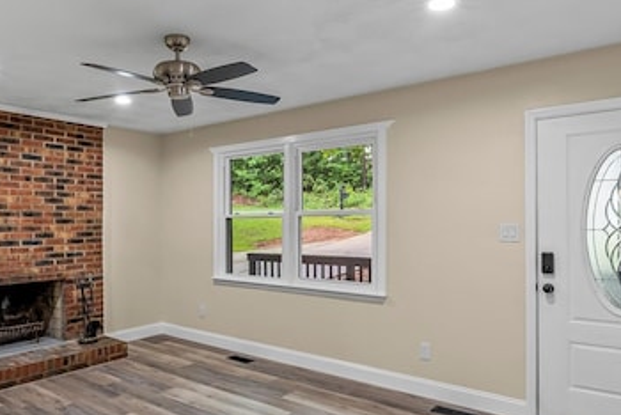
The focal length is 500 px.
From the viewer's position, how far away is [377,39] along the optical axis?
10.2 feet

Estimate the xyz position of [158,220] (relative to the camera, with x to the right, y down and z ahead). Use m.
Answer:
(-1.91, 0.17, 6.01)

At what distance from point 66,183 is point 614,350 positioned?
4.90 m

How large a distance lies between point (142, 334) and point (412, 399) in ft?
10.8

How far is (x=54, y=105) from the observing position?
4503 mm

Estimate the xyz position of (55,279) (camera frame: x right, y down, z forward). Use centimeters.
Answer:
(-264, 74, 487)

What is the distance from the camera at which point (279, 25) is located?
284cm

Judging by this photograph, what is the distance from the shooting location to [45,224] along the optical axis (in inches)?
188

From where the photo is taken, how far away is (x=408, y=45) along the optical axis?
10.6 feet

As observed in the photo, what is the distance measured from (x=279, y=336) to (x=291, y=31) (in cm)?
305

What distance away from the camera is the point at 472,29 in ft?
9.81

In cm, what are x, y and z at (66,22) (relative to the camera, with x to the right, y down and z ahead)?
(-136, -103, 267)

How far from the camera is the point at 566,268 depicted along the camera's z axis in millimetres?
3460

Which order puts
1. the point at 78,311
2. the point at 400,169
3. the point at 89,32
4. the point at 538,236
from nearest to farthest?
the point at 89,32, the point at 538,236, the point at 400,169, the point at 78,311

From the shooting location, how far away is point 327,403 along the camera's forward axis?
12.5 feet

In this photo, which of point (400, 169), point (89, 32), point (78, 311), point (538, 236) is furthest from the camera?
point (78, 311)

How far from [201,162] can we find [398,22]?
332 cm

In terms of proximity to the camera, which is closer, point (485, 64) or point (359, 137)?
point (485, 64)

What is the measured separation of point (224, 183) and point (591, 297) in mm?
3615

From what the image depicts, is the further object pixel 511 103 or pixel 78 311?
pixel 78 311

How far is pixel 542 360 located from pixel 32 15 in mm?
3819

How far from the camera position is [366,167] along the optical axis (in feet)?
14.9
